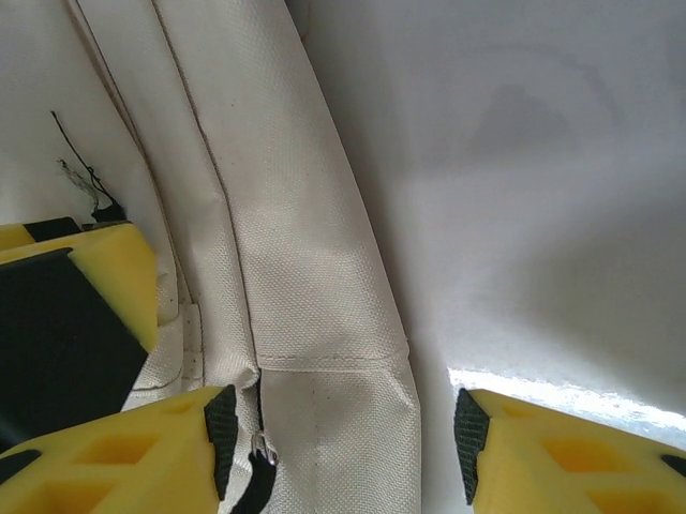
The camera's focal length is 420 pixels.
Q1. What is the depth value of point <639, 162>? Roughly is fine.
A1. 8cm

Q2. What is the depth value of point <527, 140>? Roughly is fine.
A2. 9cm

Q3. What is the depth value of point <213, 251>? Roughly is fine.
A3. 14cm

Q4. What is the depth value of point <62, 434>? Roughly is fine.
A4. 7cm

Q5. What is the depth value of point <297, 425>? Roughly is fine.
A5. 13cm

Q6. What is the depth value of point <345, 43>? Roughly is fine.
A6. 11cm

